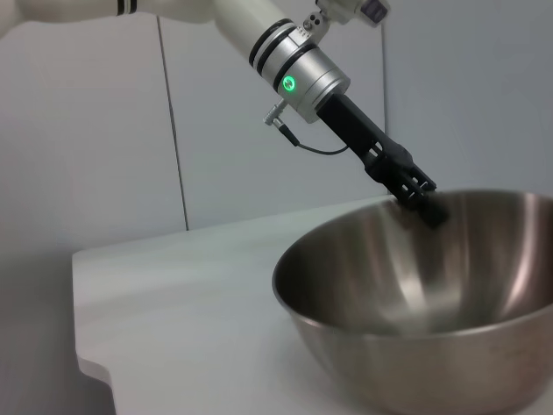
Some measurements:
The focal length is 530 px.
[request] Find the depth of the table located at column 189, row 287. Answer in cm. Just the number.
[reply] 62.2
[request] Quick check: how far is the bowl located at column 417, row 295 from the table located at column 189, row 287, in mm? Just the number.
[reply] 282
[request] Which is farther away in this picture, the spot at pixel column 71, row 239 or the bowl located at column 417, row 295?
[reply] spot at pixel column 71, row 239
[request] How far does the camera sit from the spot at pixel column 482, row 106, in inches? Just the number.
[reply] 30.7
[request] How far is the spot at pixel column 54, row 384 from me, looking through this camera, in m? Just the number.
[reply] 0.859
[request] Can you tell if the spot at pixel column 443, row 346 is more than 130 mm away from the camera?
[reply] Yes
